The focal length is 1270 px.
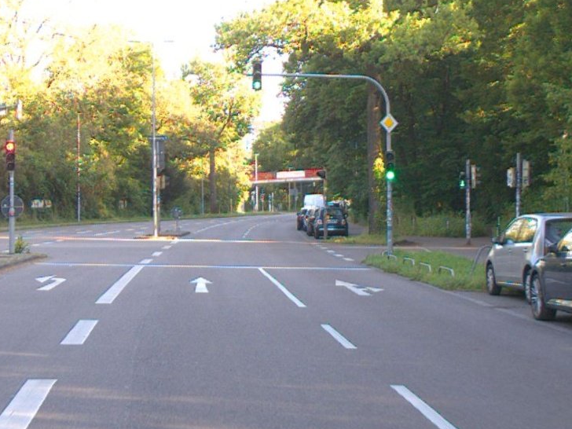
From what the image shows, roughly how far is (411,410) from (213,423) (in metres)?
1.72

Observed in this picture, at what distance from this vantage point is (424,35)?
167 ft

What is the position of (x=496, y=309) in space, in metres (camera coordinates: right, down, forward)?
(3.30, 1.42, 20.23)

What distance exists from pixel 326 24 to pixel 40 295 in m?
35.7

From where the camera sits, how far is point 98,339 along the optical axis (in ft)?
48.5

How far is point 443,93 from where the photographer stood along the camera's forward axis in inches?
2831

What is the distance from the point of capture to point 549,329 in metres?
17.1

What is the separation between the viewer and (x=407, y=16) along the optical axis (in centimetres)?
5706

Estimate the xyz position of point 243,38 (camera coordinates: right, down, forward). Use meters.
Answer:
(-1.97, -7.76, 58.61)

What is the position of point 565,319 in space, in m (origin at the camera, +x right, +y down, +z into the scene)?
(4.01, 1.44, 18.62)

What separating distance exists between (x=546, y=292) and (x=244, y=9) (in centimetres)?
4041

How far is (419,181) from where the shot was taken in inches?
2746

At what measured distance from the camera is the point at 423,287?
83.5ft

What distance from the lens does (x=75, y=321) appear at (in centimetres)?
1699

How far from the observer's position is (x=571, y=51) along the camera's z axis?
40.0m
